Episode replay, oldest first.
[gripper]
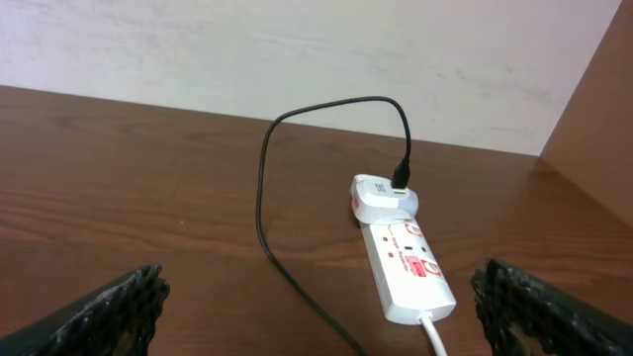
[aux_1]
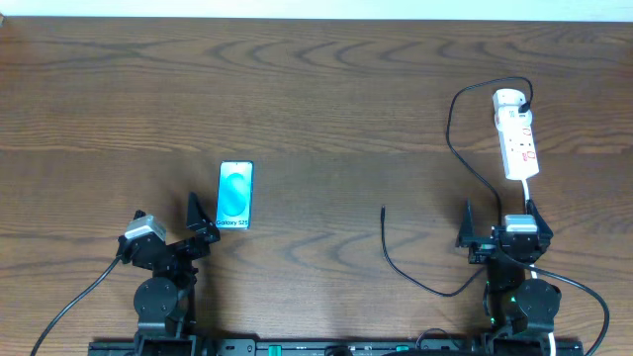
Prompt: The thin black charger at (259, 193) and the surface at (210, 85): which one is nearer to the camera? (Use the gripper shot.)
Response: The thin black charger at (259, 193)

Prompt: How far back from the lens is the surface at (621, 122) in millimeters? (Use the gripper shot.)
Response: 517 mm

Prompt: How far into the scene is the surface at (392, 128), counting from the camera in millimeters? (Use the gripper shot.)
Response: 636 mm

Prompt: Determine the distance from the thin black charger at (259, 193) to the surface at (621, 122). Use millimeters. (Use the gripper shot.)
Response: 590 mm

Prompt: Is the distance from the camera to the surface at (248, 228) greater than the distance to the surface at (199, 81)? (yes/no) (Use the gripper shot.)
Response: No

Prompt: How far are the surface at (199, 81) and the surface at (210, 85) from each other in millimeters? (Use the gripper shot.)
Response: 19 mm

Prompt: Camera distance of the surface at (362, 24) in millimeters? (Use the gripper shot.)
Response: 537 mm

